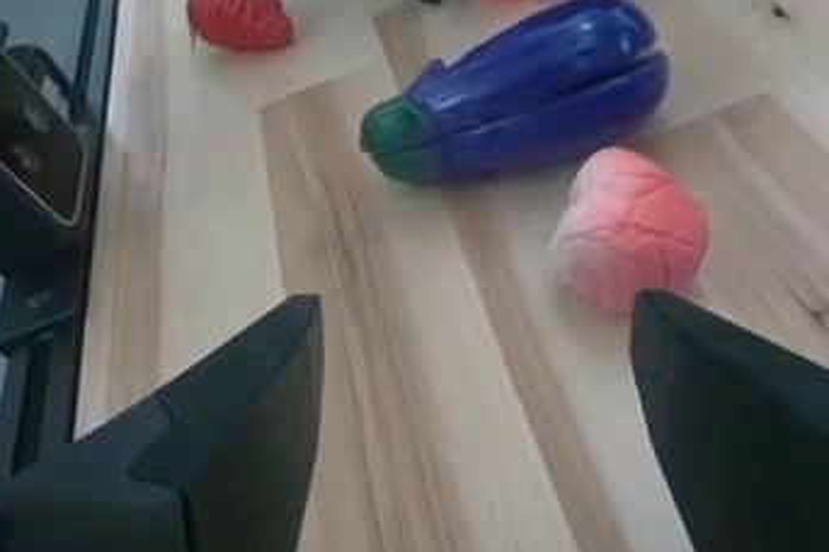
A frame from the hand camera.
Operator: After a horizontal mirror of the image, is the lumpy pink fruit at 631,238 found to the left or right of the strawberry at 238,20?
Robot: left
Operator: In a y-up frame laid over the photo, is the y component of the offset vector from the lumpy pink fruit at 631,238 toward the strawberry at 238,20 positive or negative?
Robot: positive
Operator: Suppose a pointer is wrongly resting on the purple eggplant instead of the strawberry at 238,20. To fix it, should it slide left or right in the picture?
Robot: left
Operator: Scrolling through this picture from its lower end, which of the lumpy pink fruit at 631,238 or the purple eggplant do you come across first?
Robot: the lumpy pink fruit
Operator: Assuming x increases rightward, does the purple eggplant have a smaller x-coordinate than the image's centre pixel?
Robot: no
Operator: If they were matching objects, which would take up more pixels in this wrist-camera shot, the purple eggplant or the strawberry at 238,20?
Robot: the purple eggplant
